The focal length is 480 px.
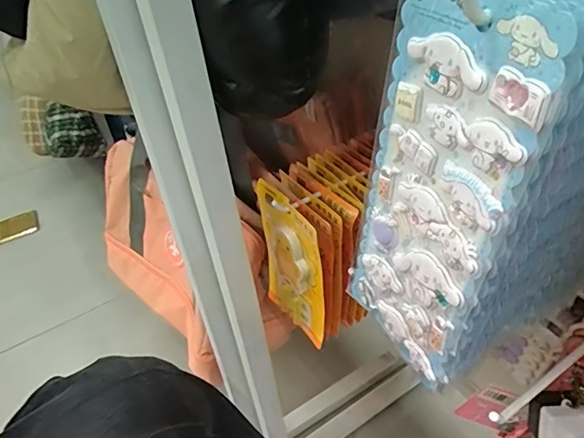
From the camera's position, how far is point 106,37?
1.260ft

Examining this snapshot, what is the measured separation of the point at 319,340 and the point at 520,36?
422 mm

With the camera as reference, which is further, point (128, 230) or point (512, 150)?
point (128, 230)

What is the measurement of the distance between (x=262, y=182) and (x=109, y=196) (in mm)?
508

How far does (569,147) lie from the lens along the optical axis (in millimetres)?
197

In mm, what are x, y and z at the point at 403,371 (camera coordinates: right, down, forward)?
(223, 307, 957)

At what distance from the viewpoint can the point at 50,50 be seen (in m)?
0.398

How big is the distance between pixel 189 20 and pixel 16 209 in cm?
166.2

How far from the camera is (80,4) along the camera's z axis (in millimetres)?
358

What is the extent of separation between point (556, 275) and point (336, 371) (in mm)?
917

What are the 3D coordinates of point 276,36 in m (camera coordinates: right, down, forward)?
(-0.011, -0.130, 0.338)

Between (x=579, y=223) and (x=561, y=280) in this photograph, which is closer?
(x=579, y=223)

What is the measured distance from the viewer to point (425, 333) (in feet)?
0.901

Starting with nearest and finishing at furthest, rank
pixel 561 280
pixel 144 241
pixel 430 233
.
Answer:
pixel 430 233
pixel 561 280
pixel 144 241

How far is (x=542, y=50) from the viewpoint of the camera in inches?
6.67

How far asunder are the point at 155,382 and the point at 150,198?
1.647 feet

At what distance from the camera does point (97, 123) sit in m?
1.154

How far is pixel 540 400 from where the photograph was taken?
1.214ft

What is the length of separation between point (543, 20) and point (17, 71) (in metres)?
0.424

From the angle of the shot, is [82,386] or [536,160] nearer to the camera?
[536,160]

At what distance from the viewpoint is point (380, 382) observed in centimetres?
94.8

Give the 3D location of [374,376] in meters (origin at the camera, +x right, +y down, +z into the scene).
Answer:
(0.166, 0.315, 0.954)

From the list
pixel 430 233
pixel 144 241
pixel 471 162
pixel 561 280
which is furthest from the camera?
pixel 144 241
